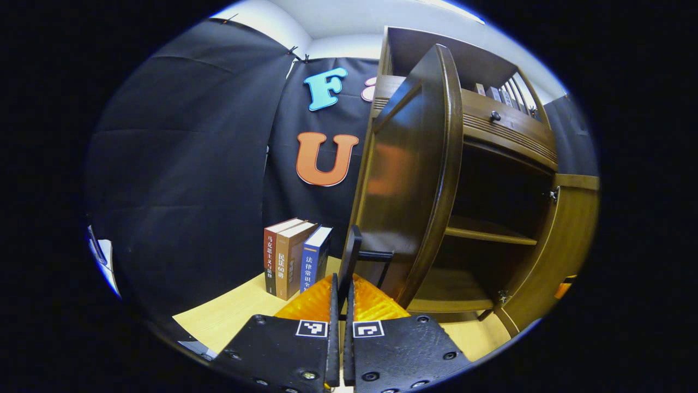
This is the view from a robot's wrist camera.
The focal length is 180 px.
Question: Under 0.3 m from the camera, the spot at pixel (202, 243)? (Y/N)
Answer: N

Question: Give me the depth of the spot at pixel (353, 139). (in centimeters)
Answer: 74.4 cm

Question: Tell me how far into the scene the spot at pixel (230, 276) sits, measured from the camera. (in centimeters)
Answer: 65.7 cm

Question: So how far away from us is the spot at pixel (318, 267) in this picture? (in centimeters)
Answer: 41.1 cm

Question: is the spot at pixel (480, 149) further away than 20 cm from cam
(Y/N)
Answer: Y

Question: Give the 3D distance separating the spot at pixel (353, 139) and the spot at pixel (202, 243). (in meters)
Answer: 0.856 m

